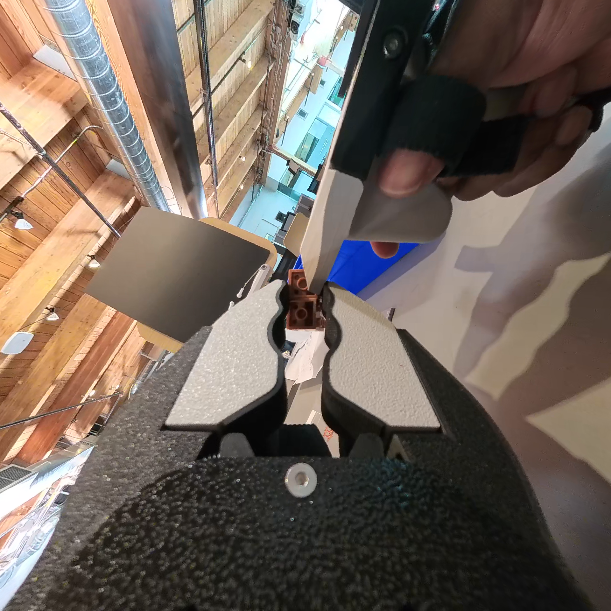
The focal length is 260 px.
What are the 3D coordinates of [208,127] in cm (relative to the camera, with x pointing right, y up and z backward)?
(-161.7, 295.6, -426.4)

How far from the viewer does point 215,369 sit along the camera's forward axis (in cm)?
7.7

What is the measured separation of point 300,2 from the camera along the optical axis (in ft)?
13.88

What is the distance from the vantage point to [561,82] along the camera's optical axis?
93mm

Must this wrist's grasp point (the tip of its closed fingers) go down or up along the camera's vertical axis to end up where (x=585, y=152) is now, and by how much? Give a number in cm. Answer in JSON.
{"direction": "up", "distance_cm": 7.9}

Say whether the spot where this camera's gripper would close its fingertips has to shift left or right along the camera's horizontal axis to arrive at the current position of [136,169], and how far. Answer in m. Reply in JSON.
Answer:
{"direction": "left", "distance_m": 1.731}

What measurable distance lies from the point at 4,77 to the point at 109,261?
8.971ft

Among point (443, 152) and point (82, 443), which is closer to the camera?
point (443, 152)

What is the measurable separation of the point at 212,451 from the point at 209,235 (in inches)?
25.90

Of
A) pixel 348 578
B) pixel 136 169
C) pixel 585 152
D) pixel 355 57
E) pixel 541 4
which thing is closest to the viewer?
pixel 348 578

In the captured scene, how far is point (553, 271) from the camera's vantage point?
0.14m

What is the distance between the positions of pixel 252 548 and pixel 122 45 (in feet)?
10.80

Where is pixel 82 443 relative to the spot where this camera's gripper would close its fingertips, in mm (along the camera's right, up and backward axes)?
(-4154, -2579, -4642)

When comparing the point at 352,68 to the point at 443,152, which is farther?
the point at 352,68

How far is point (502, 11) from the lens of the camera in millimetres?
74

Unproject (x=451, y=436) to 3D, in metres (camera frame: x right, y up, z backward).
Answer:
(0.034, -0.031, -0.060)

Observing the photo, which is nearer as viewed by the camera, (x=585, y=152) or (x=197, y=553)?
(x=197, y=553)

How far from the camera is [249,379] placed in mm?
73

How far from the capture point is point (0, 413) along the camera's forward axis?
3.42 m

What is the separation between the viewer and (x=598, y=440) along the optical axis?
0.09 metres

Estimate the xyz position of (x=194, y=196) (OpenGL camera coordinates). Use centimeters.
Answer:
(-166.2, 163.8, -385.3)

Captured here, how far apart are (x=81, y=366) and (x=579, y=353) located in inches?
248.13

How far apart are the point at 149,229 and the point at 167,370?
0.75 m

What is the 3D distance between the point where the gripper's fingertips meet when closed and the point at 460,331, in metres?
0.12

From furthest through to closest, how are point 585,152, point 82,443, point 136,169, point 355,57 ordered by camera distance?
1. point 82,443
2. point 136,169
3. point 585,152
4. point 355,57

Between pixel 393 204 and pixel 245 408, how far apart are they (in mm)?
96

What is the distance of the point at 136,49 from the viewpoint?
2.07 metres
